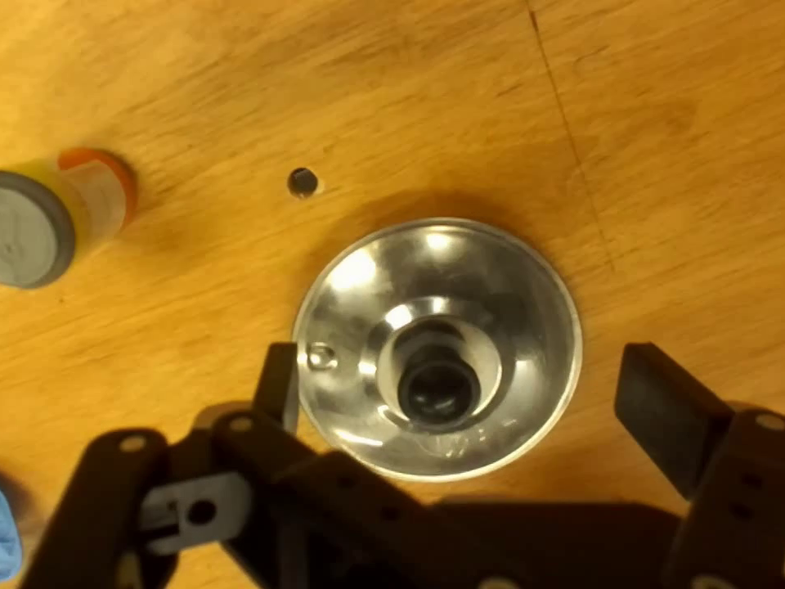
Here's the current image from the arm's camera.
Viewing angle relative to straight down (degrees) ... 20°
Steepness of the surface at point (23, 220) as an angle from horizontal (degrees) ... 3°
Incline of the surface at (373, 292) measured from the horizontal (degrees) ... 10°
